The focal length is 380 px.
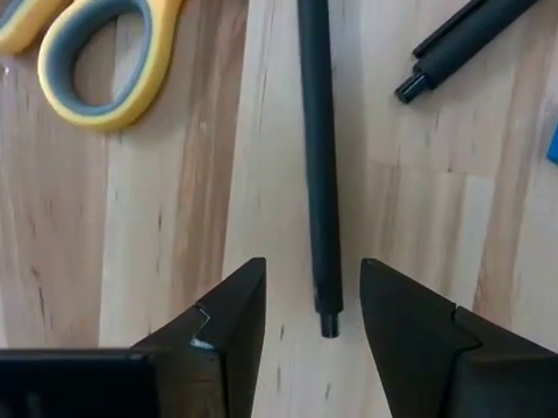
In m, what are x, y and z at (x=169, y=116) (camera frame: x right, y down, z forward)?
(-0.037, -0.031, 0.127)

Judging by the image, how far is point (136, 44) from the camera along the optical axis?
12.5 centimetres

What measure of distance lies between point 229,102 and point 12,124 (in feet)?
0.25

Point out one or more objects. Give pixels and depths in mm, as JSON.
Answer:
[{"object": "black pen", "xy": [316, 151], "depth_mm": 121}]

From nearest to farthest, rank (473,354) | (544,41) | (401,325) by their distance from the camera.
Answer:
(473,354) < (401,325) < (544,41)

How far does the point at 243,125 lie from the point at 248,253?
0.04 meters

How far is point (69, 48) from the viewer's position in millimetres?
124

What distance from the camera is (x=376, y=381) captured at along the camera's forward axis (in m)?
0.13

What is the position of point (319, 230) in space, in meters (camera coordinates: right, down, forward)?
(0.013, 0.007, 0.124)

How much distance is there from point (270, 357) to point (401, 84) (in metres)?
0.10

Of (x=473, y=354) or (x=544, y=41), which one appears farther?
(x=544, y=41)

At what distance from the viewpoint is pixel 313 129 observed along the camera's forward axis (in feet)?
0.40

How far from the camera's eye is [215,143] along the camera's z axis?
0.13 metres

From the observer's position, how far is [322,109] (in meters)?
0.12

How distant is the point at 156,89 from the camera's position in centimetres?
12.4

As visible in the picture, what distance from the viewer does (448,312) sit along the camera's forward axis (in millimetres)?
71

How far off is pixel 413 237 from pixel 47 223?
128 millimetres

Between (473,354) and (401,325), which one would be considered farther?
(401,325)
